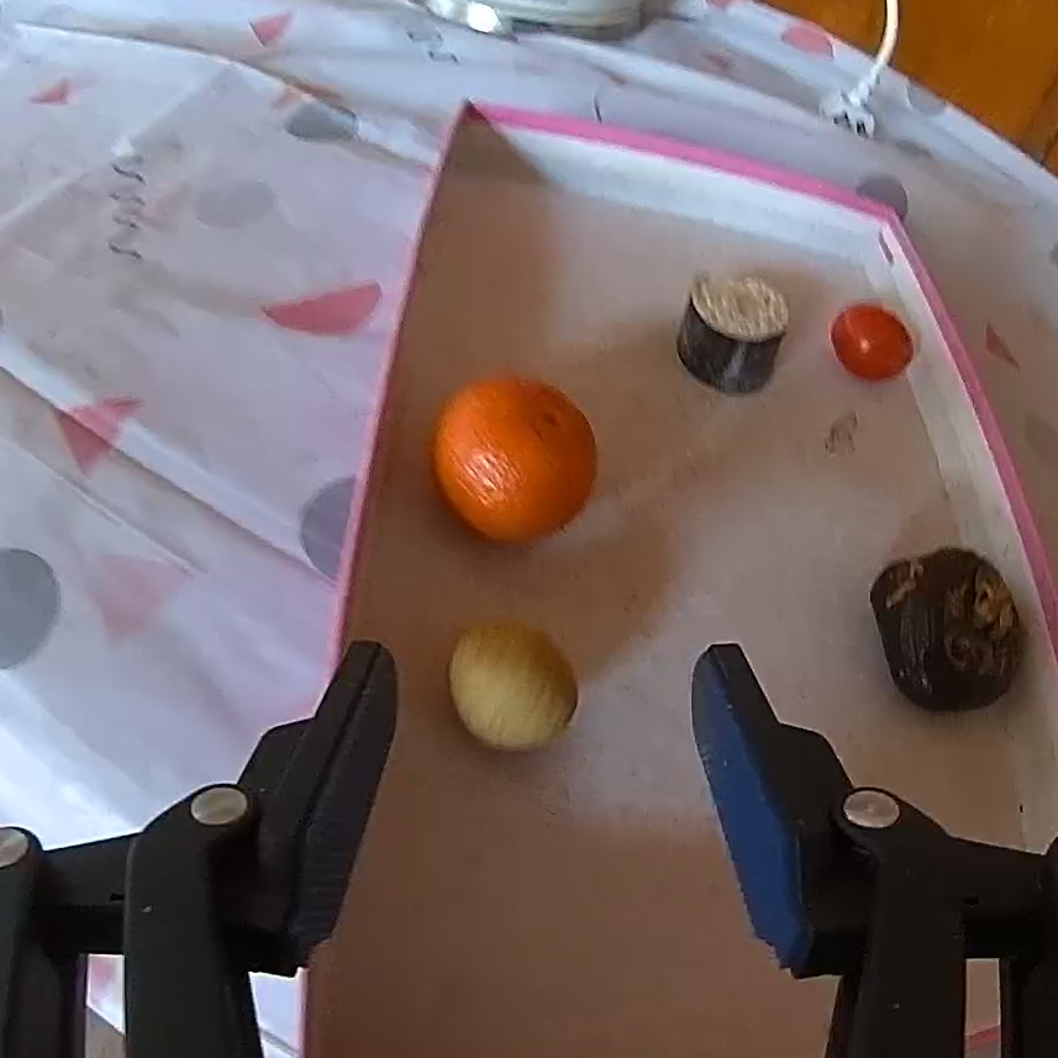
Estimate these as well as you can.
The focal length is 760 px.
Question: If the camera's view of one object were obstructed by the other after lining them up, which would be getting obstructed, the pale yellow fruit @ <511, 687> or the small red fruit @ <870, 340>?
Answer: the small red fruit

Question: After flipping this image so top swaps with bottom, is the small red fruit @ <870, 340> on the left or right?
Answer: right

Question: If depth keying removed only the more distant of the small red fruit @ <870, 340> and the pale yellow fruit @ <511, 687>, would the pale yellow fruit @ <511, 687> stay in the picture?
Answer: yes

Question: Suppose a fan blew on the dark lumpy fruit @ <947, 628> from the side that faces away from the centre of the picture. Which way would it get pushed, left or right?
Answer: left

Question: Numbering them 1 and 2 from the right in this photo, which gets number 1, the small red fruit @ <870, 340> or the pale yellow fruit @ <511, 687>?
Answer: the small red fruit

